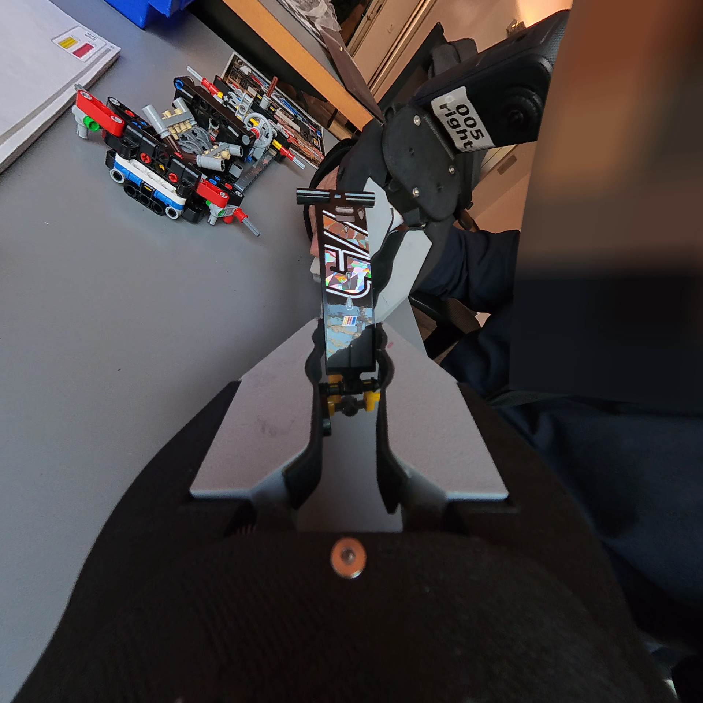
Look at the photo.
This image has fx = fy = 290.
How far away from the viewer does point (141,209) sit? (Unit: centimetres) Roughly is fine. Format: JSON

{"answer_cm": 18}

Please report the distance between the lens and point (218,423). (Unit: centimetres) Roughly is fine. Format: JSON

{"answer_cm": 8}

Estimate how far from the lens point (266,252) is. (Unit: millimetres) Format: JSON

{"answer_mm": 241}

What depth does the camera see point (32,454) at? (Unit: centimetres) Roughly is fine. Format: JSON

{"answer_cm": 10}

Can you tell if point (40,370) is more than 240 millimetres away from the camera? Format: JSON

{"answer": false}

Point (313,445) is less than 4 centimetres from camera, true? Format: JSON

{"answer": false}

